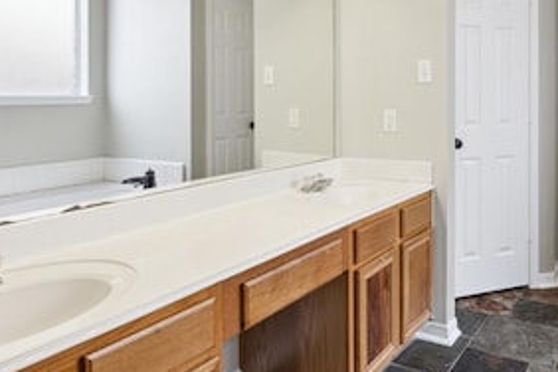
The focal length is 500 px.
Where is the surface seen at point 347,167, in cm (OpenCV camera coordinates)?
(38, -11, 261)

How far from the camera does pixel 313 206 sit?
2000mm

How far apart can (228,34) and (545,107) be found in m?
2.15

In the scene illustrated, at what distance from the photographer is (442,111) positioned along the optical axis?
2288 mm

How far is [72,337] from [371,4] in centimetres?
201

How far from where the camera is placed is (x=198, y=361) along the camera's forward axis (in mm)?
1312

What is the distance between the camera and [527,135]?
2.90m

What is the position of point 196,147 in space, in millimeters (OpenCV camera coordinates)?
(-286, -159, 1950)

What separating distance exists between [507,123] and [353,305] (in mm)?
1678

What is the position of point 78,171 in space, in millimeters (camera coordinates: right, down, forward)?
(-580, -64, 1652)

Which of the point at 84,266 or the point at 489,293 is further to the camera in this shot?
the point at 489,293

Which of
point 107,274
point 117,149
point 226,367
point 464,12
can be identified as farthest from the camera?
point 464,12

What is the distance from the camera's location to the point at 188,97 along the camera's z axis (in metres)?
1.92

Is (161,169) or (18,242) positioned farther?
(161,169)

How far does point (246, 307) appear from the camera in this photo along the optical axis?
1.44 m

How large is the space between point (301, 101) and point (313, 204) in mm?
584

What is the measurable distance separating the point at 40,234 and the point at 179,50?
0.74m

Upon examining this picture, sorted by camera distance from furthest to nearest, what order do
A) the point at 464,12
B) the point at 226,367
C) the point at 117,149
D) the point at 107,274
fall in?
the point at 464,12 → the point at 226,367 → the point at 117,149 → the point at 107,274

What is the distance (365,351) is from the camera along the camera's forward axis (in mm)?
2007

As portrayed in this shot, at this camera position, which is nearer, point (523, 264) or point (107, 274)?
point (107, 274)

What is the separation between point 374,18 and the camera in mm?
2423

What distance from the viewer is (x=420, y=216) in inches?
89.8

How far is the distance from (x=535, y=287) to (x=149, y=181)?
2.46 meters
